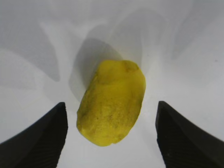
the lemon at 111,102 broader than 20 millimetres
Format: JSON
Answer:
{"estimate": true}
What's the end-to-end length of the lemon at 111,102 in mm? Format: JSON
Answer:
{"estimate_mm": 68}
